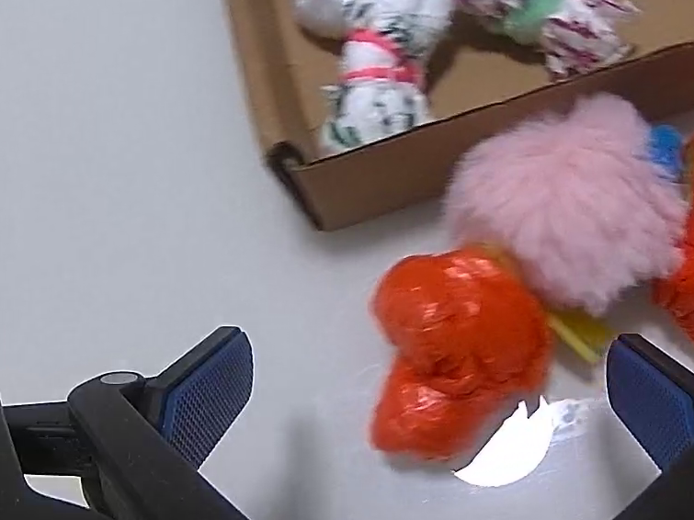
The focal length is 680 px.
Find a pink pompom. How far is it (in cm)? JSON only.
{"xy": [571, 197], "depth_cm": 16.5}
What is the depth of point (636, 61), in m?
0.185
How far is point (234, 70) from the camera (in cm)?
25.5
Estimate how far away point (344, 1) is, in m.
0.228
